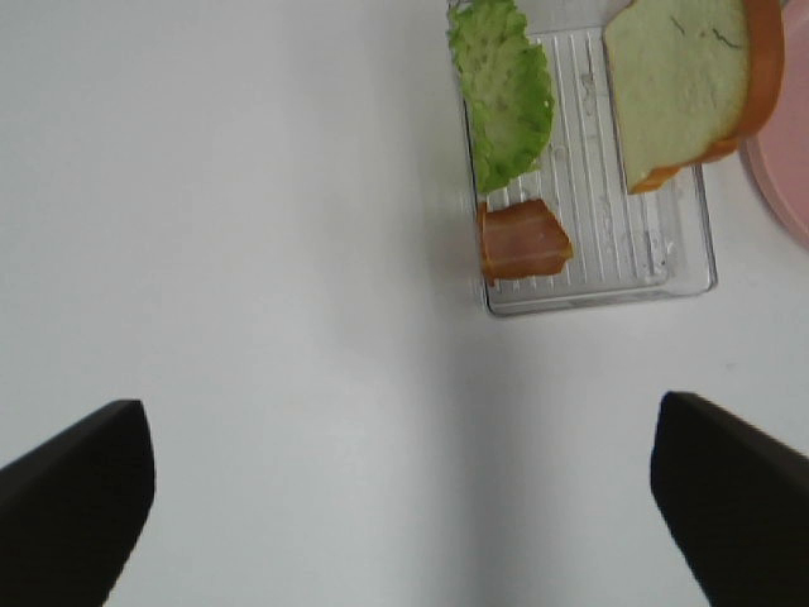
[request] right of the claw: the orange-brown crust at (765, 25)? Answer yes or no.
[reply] yes
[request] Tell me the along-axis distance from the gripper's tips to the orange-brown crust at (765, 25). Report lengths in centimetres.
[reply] Estimated 18.9 cm.
